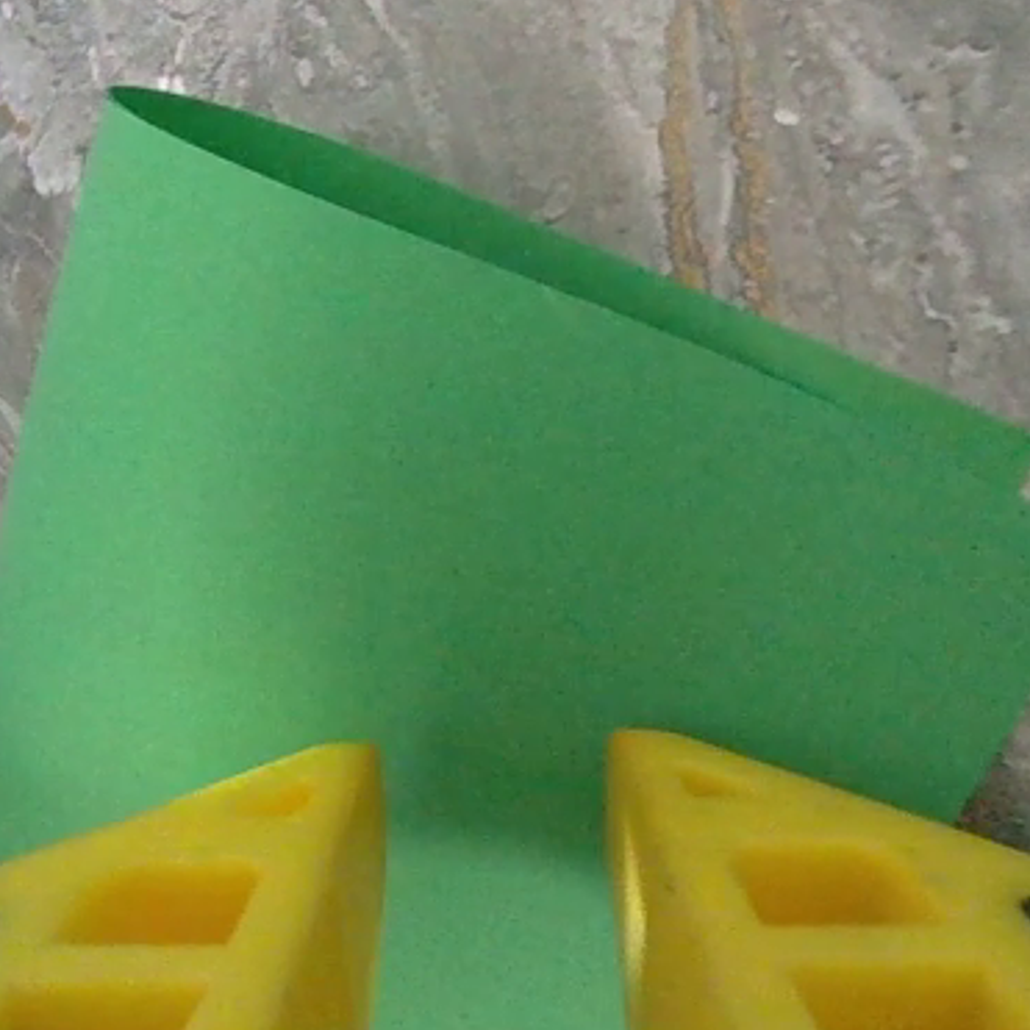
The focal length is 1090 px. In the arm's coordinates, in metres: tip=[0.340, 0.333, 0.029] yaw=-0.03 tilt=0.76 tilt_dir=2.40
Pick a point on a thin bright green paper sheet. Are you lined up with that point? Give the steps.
Thin bright green paper sheet: at (390, 467)
Spot straight below the gripper: (496, 789)
Offset right in the picture ≈ -0.004 m
Offset up in the picture ≈ 0.028 m
Picture right, in the arm's axes = (cos(yaw), sin(yaw)) = (cos(-0.03), sin(-0.03)) = (1.000, -0.030)
Picture up, in the arm's axes = (-sin(yaw), cos(yaw)) = (0.030, 1.000)
Move = offset right · picture right + offset up · picture up = -0.004 · (1.000, -0.030) + 0.028 · (0.030, 1.000) = (-0.003, 0.028) m
Target = tip + move = (0.340, 0.333) + (-0.003, 0.028) = (0.337, 0.361) m
Distance to move = √((-0.003)² + 0.028²) = 0.028 m
Lined up (within 0.02 m)? 0.028 ≥ 0.02, so no
